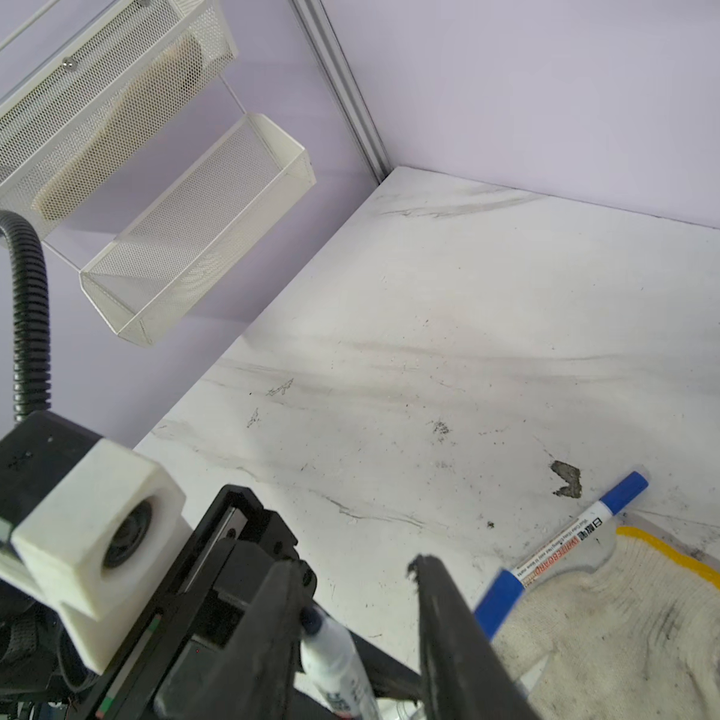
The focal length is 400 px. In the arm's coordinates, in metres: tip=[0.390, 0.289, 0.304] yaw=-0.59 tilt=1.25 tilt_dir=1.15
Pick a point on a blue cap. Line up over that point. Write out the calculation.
Blue cap: at (633, 483)
Spot straight below the gripper: (531, 682)
Offset right in the picture ≈ 0.107 m
Offset up in the picture ≈ 0.106 m
Picture right, in the arm's axes = (cos(yaw), sin(yaw)) = (cos(-0.59), sin(-0.59)) = (0.831, -0.556)
Picture up, in the arm's axes = (-sin(yaw), cos(yaw)) = (0.556, 0.831)
Move = offset right × picture right + offset up × picture up = 0.107 × (0.831, -0.556) + 0.106 × (0.556, 0.831) = (0.148, 0.029) m
New position = tip + move = (0.390, 0.289) + (0.148, 0.029) = (0.538, 0.318) m
Distance to move = √(0.148² + 0.029²) = 0.151 m
Lined up already (within 0.02 m)? 0.151 ≥ 0.02, so no
